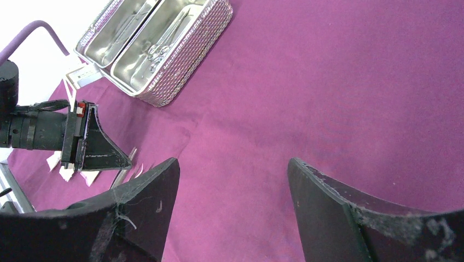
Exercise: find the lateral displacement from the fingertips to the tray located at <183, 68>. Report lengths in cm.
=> 8.8 cm to the left to line up with the tray located at <183, 68>.
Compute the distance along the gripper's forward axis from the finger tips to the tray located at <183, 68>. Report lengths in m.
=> 0.270 m from the fingertips.
